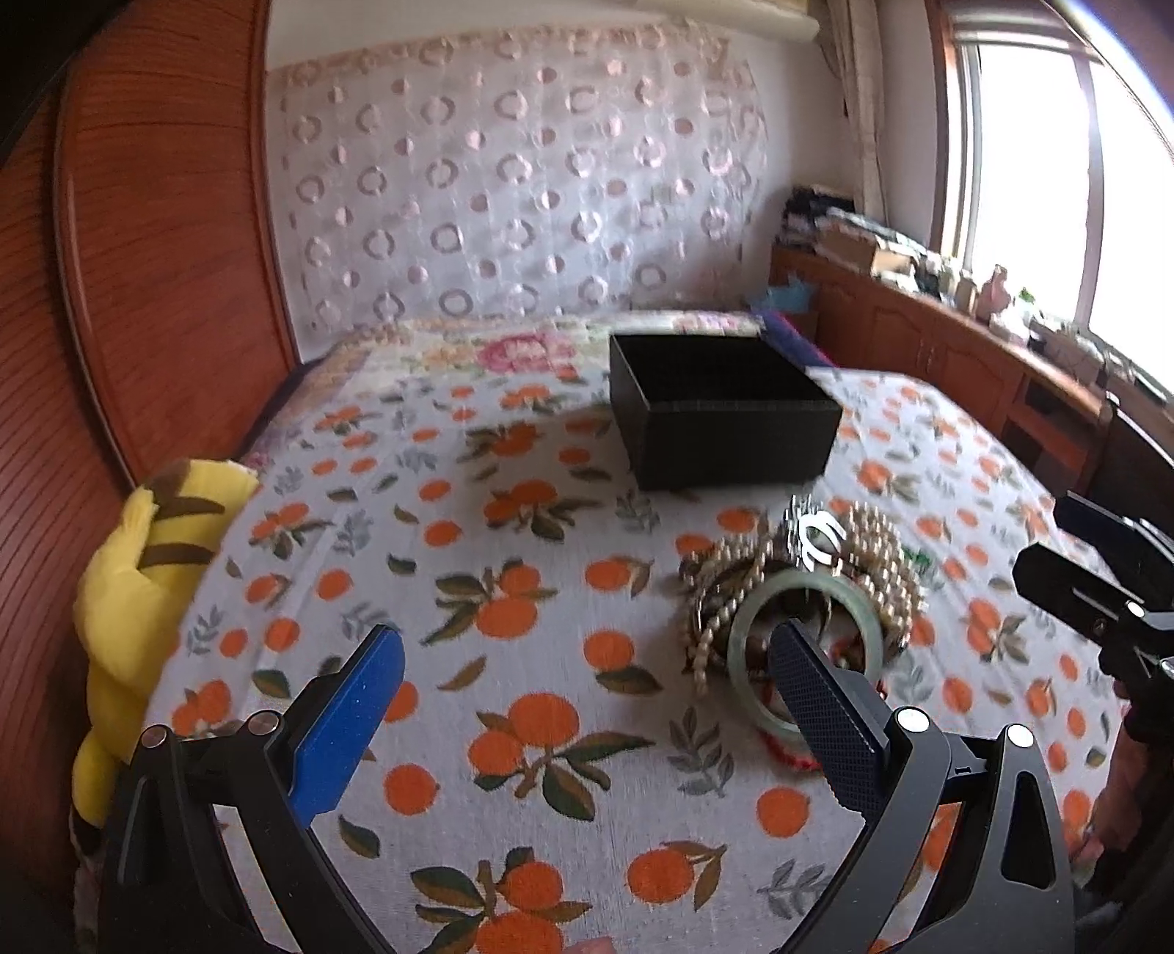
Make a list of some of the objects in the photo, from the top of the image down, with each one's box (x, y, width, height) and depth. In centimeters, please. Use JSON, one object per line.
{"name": "cardboard box", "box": [816, 228, 100, 47], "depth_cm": 135.4}
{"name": "wooden cabinet", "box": [816, 283, 54, 84], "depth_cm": 156.7}
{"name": "wooden cabinet", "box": [867, 303, 67, 74], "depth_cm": 128.3}
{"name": "black box", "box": [610, 334, 232, 156], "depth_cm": 23.0}
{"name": "pearl necklace", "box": [679, 496, 246, 199], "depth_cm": 20.8}
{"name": "red string bracelet", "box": [758, 682, 130, 90], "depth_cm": 13.6}

